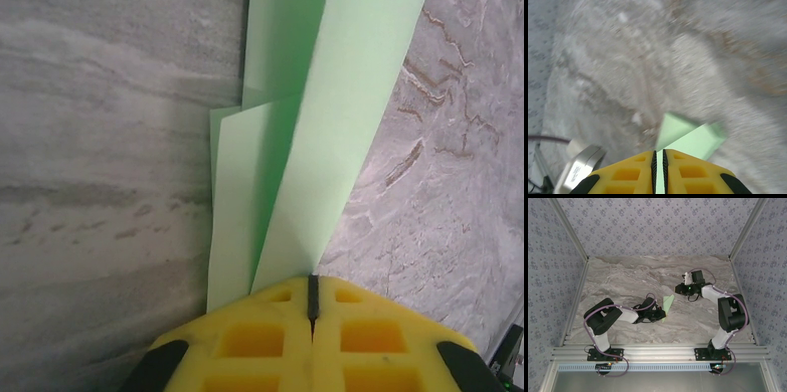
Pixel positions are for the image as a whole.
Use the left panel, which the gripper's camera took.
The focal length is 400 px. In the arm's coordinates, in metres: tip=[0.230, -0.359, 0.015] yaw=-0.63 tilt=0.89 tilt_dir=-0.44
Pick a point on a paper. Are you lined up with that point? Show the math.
Paper: pixel (352, 61)
Spot straight below the gripper: (297, 292)
Gap right in the image: about 0.016 m
Gap up in the image: about 0.054 m
Image right, in the arm's axes = (cos(yaw), sin(yaw)) = (cos(-0.63), sin(-0.63)) = (0.808, -0.589)
Image up, in the arm's axes = (-sin(yaw), cos(yaw)) = (0.589, 0.808)
Move = gap right * image right + gap up * image up = 0.016 * (0.808, -0.589) + 0.054 * (0.589, 0.808) = (0.045, 0.034) m
Target = tip + move = (0.230, -0.359) + (0.045, 0.034) = (0.275, -0.325) m
Distance to move = sqrt(0.045^2 + 0.034^2) = 0.056 m
Lined up (within 0.02 m)? 0.056 >= 0.02, so no
